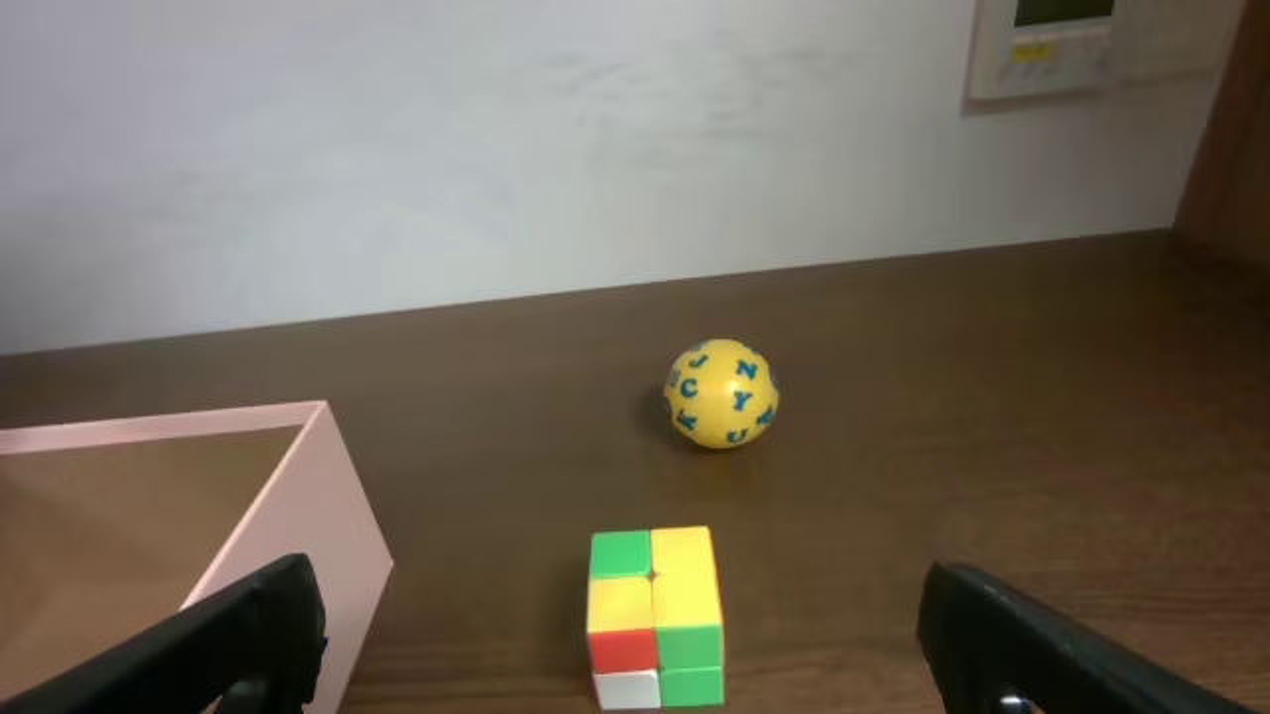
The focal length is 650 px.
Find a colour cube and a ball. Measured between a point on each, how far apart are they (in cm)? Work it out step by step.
Colour cube: pixel (655, 611), depth ≈ 23.3 cm
Ball: pixel (721, 393), depth ≈ 35.5 cm
Offset in the image plane ≈ 8.3 cm
Depth offset = 35.5 - 23.3 = 12.2 cm
Distance = sqrt(offset in the image plane^2 + depth offset^2) = sqrt(8.3^2 + 12.2^2) = 14.8 cm
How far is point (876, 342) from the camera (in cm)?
49.1
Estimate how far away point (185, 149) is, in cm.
54.9
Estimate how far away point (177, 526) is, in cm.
31.6
